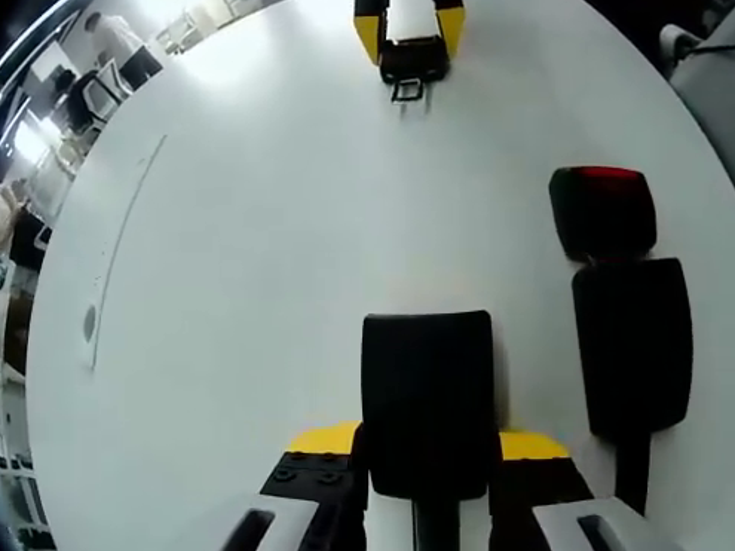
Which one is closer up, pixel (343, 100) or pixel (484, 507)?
Pixel (484, 507).
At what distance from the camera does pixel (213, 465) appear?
~15.0cm.
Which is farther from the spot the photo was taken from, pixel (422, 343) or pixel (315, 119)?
Pixel (315, 119).
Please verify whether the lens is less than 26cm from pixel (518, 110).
Yes.
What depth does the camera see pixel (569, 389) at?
~11.3cm.
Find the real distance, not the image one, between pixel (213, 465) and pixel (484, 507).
~15.4cm.
